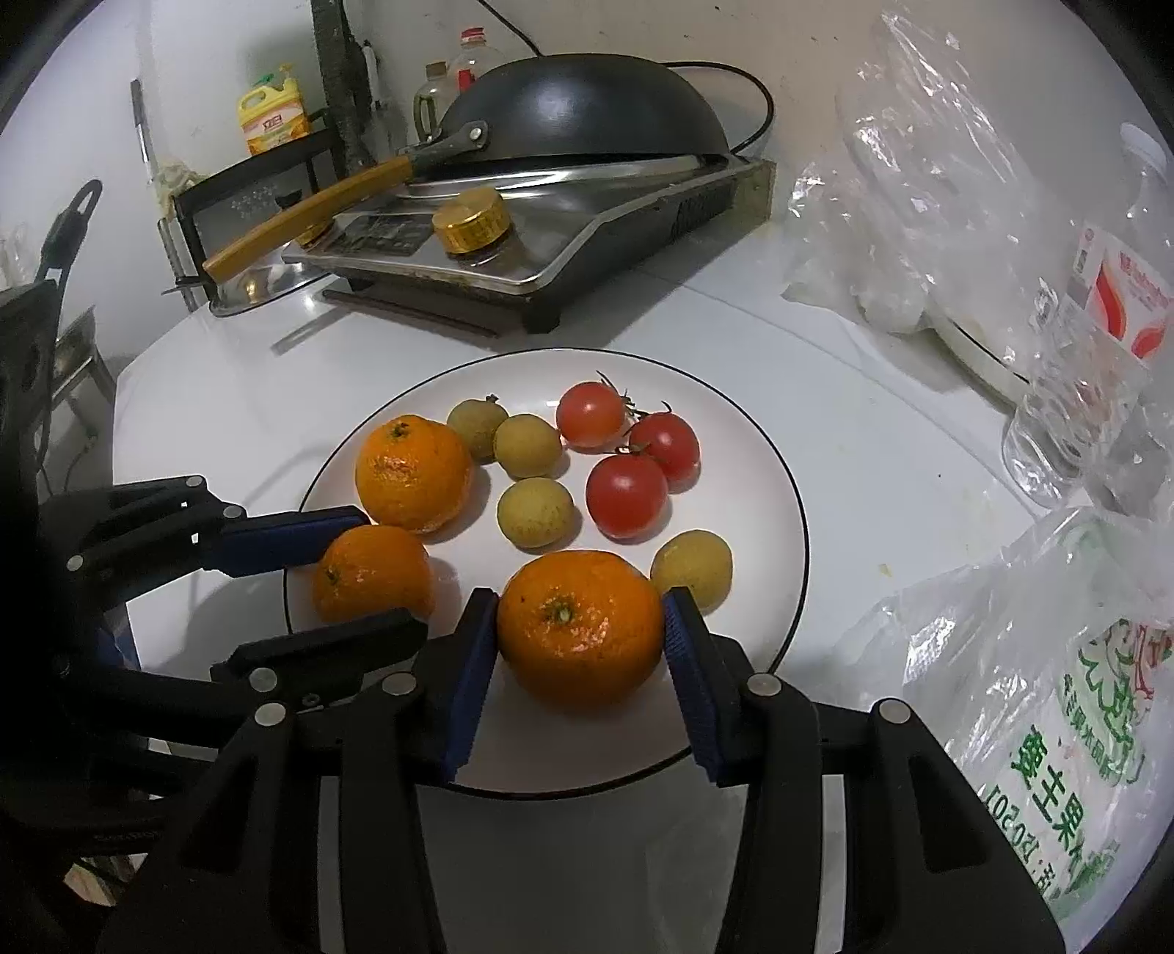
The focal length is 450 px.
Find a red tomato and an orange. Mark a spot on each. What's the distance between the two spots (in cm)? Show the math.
Red tomato: pixel (625, 485), depth ≈ 14.7 cm
Orange: pixel (580, 624), depth ≈ 9.8 cm
Offset across the image ≈ 3.4 cm
Depth offset = 14.7 - 9.8 = 4.9 cm
Straight-line distance = √(offset across the image² + depth offset²) = √(3.4² + 4.9²) = 6.0 cm
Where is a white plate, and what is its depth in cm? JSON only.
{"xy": [532, 750], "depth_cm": 10.7}
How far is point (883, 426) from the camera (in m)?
0.203
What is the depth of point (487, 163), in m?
0.290
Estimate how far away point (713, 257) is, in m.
0.356
